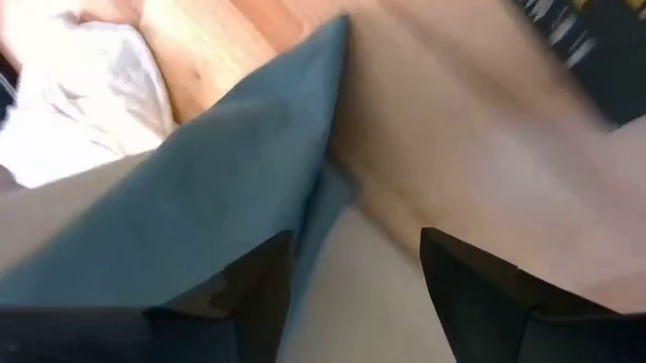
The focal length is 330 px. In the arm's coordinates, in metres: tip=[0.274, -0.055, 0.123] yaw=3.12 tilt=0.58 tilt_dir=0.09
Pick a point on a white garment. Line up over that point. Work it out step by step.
White garment: at (115, 99)
Going straight down, the gripper lands at: (458, 141)
Error right in the image ≈ -0.313 m
Error up in the image ≈ 0.013 m
Image right, in the arm's axes = (cos(yaw), sin(yaw)) = (cos(3.12), sin(3.12)) = (-1.000, 0.022)
Image up, in the arm's axes = (-sin(yaw), cos(yaw)) = (-0.022, -1.000)
Move = error right * image right + error up * image up = -0.313 * (-1.000, 0.022) + 0.013 * (-0.022, -1.000) = (0.313, -0.020) m
Goal = tip + move = (0.274, -0.055) + (0.313, -0.020) = (0.587, -0.075) m
Distance to move = sqrt(0.313^2 + (-0.020)^2) = 0.314 m
Lined up already (within 0.02 m)? 0.314 >= 0.02, so no
